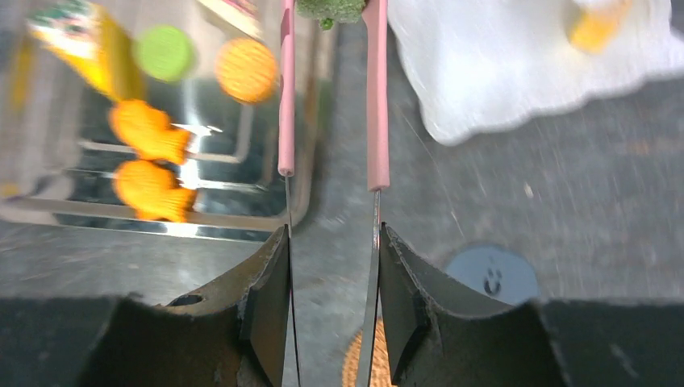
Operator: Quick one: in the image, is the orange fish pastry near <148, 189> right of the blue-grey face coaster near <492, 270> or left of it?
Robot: Left
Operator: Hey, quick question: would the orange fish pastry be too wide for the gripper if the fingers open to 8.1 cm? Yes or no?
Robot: No
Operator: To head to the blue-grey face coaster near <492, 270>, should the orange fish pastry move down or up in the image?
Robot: Down
